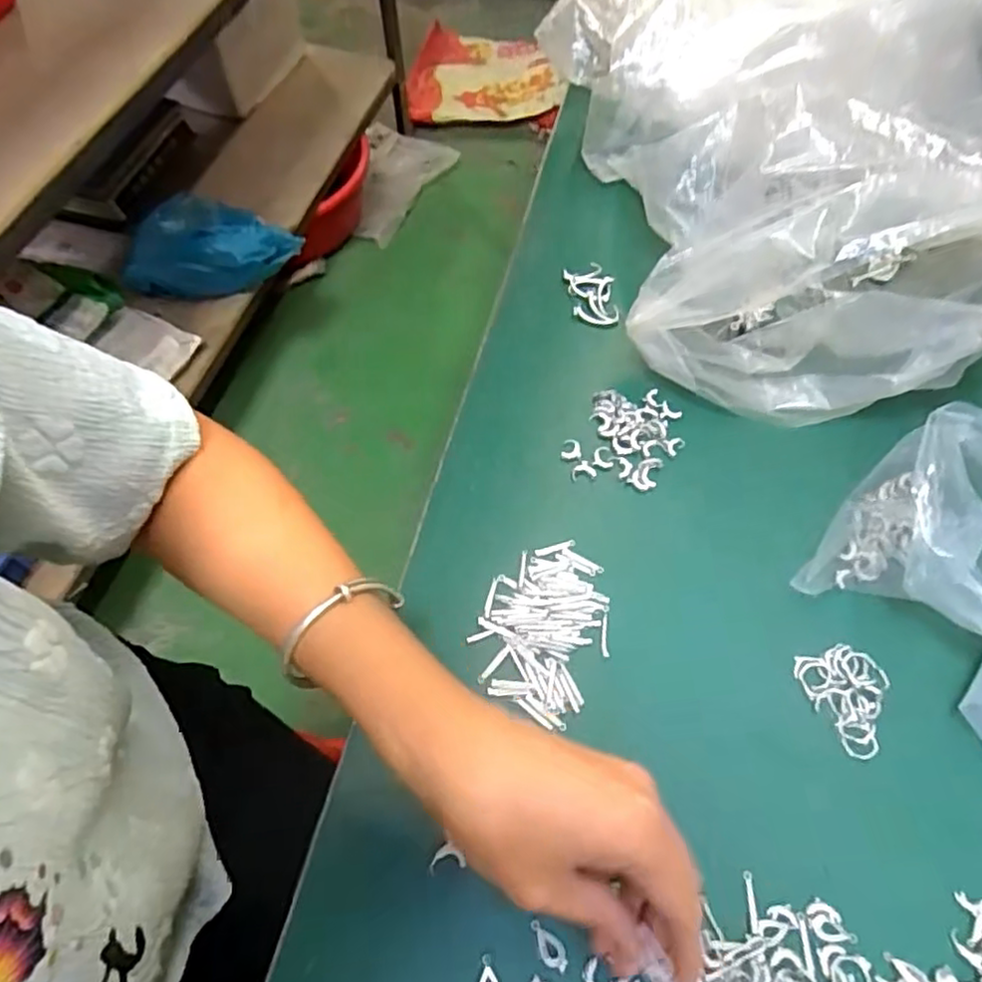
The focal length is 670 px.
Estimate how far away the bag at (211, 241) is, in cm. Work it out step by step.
Endpoints: (134, 231), (280, 270)
True size ≈ 25.8 cm
Apparent size = √((280 − 134)² + (270 − 231)²) = 151 px
Distance from the camera = focal length × true size ÷ apparent size = 670 × 25.8 ÷ 151 = 114.5 cm
